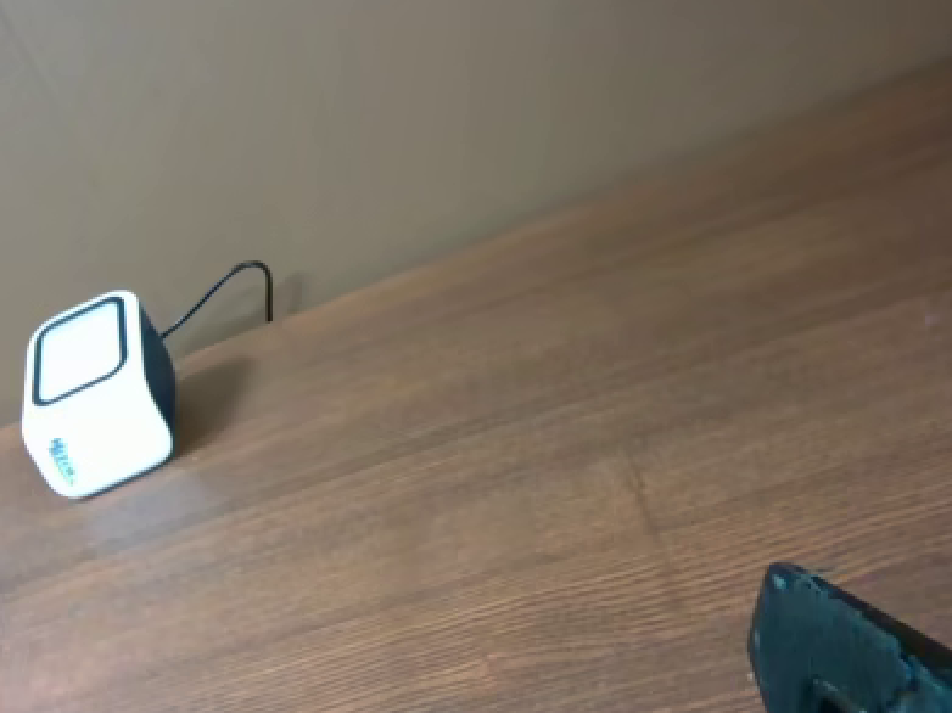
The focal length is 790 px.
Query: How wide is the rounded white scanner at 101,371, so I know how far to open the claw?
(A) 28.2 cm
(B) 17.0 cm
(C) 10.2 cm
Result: (C)
